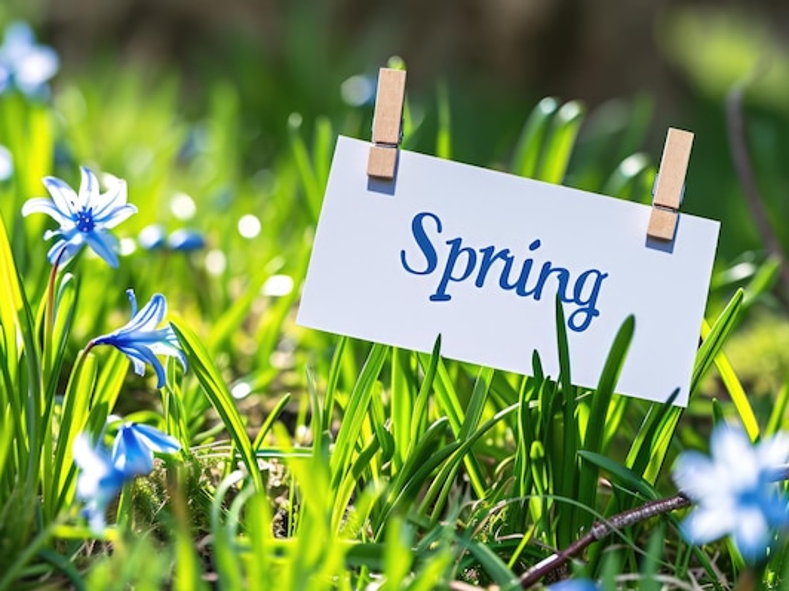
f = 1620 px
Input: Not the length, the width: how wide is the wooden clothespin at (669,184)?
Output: Approximately 7 millimeters
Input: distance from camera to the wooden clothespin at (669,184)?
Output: Approximately 413 millimeters
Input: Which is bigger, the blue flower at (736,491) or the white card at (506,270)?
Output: The white card
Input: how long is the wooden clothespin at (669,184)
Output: Approximately 28 millimeters
